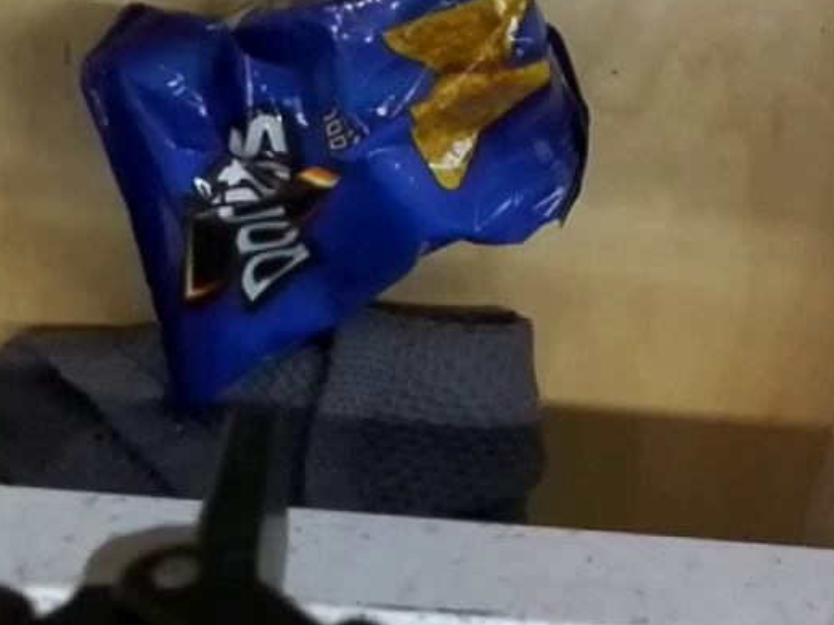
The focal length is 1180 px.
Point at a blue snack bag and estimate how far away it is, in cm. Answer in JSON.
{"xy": [344, 132], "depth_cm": 29.1}
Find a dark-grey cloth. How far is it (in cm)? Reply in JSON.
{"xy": [402, 397], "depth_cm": 34.3}
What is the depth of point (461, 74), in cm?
29.2
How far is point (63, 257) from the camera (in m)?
0.362
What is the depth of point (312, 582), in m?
0.233
